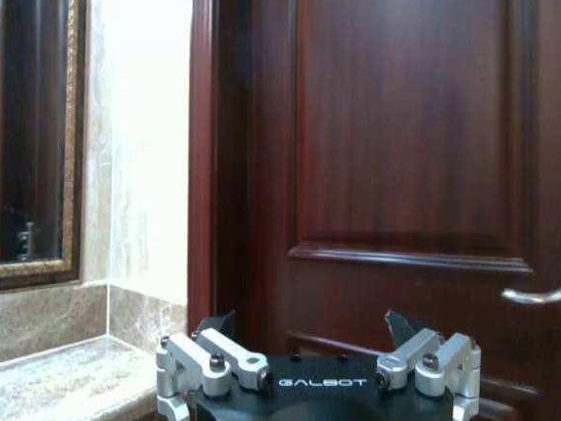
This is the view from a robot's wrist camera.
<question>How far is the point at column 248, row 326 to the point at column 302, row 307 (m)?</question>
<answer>approx 0.160 meters</answer>
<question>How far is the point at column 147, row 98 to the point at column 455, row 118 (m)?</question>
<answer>approx 0.793 meters</answer>
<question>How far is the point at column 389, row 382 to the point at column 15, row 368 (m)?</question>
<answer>approx 0.932 meters</answer>
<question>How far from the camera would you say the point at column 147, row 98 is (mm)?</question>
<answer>The depth is 930 millimeters.</answer>
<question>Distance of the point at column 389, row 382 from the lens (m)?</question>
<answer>Roughly 0.134 meters.</answer>
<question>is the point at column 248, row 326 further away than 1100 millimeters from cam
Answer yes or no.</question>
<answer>no</answer>
